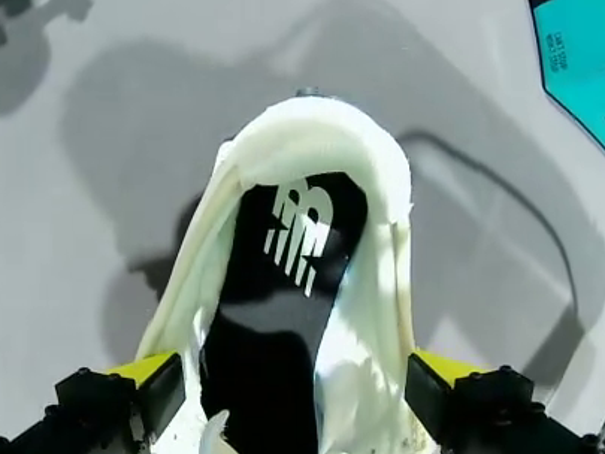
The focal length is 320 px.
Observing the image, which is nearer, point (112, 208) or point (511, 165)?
point (112, 208)

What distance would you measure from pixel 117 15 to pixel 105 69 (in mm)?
48

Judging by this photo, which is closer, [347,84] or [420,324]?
[347,84]

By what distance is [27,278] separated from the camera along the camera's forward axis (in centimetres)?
16.2

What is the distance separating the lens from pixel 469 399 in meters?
0.063

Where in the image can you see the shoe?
(362,288)

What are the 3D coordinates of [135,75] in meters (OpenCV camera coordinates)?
(-0.110, -0.103, 0.172)

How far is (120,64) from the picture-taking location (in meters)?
0.169

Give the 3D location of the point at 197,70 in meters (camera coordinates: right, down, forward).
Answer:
(-0.067, -0.102, 0.181)

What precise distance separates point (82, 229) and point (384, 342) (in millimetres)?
190

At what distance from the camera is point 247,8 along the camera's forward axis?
18.4cm

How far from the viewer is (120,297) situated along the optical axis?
7.02 inches

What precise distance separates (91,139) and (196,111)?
0.074 meters

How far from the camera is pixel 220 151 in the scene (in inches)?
7.08

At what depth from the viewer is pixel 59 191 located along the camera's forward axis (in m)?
0.166

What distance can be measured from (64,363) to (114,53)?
227 millimetres

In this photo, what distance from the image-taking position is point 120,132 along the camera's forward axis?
0.568ft
